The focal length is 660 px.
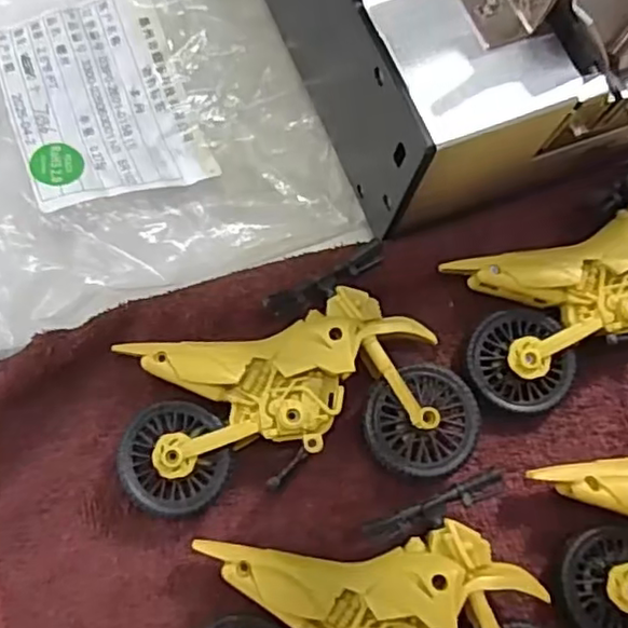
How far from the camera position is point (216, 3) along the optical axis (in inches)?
10.98

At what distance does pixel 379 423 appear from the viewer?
0.230m

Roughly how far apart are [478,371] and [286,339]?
0.229 ft

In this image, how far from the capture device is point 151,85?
266mm

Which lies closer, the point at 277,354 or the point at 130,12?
the point at 277,354

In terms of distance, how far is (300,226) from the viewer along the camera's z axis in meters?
0.256

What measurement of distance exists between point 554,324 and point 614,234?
39mm

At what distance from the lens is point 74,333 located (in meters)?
0.230

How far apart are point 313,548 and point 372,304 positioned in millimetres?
85

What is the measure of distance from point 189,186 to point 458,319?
113mm

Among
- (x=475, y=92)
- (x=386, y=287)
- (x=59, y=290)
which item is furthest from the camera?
(x=386, y=287)

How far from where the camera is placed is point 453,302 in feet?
0.836

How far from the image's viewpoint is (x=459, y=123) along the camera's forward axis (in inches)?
7.48

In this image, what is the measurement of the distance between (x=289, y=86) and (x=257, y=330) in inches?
4.24

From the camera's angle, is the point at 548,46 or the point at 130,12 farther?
the point at 130,12

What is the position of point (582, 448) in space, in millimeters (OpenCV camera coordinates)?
(94, 47, 246)

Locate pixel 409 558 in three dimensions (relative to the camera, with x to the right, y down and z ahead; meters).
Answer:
(0.029, 0.076, 0.214)

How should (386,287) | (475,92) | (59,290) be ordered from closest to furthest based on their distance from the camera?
1. (475,92)
2. (59,290)
3. (386,287)

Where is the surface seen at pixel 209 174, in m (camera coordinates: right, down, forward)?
(-0.040, -0.054, 0.253)

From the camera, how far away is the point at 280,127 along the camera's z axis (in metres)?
0.272

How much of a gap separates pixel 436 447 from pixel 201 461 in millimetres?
80

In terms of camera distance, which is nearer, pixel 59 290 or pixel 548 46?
pixel 548 46

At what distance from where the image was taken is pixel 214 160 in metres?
0.258
